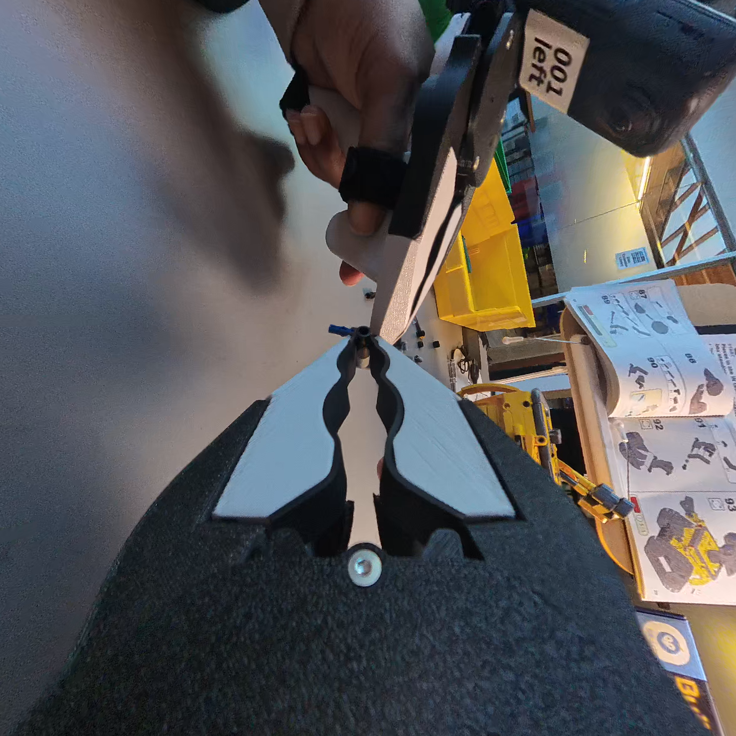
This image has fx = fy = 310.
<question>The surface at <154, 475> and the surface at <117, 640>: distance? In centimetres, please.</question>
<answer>8.2</answer>
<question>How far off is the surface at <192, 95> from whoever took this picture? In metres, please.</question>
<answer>0.157</answer>
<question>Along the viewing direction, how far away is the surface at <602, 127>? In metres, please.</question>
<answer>0.145</answer>
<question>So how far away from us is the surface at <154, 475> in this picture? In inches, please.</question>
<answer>4.6</answer>
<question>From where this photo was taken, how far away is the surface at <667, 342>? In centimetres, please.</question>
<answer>36.1</answer>
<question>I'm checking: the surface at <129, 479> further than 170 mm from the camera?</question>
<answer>No</answer>
